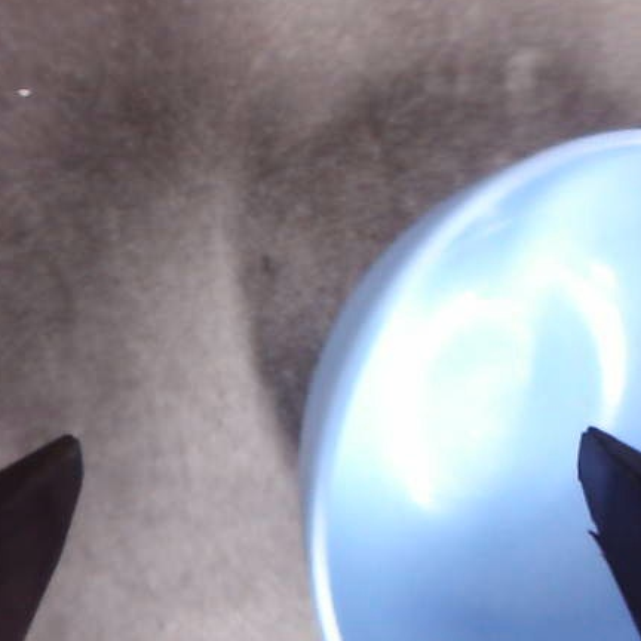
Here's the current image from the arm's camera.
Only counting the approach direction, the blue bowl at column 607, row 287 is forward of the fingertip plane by 0.066 m.
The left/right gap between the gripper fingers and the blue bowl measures 0.073 m to the right.
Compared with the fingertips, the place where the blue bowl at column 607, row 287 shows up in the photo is higher.
